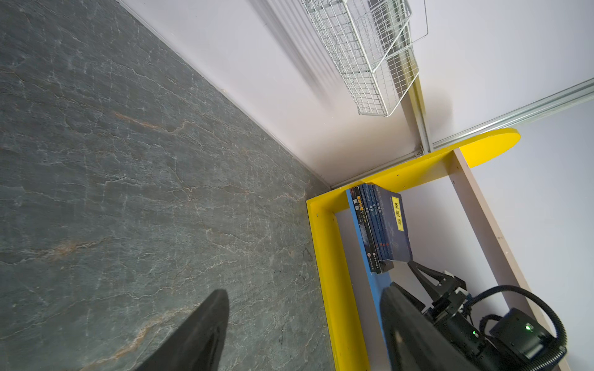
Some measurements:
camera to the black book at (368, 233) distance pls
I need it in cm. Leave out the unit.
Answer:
51.2
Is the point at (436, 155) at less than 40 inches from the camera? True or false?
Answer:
True.
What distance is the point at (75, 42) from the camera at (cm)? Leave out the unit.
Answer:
26.9
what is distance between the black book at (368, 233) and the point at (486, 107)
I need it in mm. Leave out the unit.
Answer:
529
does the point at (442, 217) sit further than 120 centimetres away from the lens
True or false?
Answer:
False.
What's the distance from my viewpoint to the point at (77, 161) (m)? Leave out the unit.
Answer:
0.232
